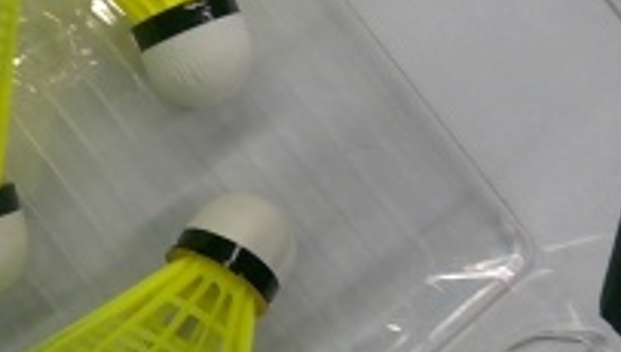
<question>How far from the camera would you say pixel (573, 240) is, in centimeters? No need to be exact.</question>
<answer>20 cm</answer>
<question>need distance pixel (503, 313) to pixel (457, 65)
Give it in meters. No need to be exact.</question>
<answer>0.07 m</answer>
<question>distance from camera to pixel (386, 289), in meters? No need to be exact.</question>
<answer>0.18 m</answer>
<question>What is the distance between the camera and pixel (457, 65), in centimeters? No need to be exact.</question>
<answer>20 cm</answer>
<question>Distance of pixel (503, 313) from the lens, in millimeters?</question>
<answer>188 mm</answer>
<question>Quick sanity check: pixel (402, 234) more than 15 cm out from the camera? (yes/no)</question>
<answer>yes</answer>
